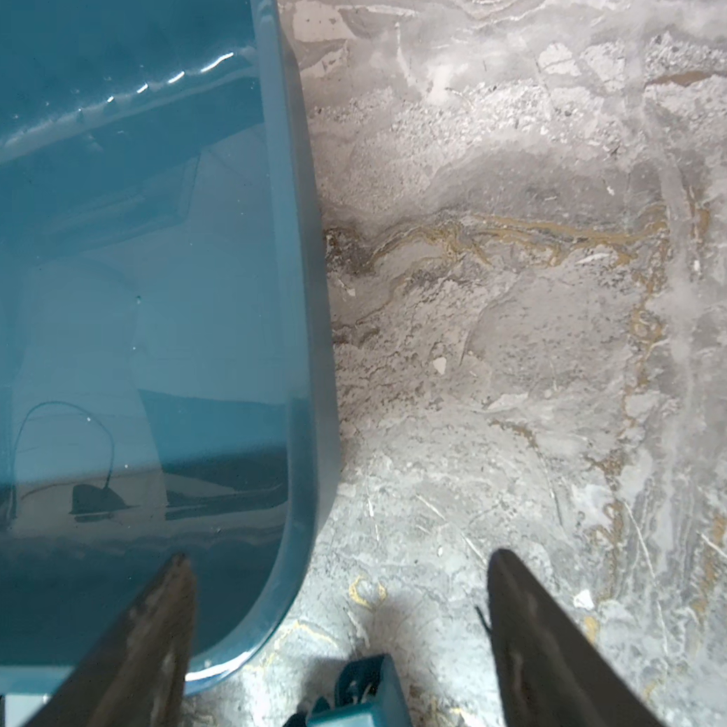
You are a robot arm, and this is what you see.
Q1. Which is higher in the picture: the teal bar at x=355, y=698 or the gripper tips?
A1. The gripper tips

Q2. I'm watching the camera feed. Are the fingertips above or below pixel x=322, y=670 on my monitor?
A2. Above

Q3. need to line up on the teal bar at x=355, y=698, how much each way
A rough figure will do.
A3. Right by 0 centimetres and down by 9 centimetres

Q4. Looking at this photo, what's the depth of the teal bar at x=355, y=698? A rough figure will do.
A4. 16 centimetres

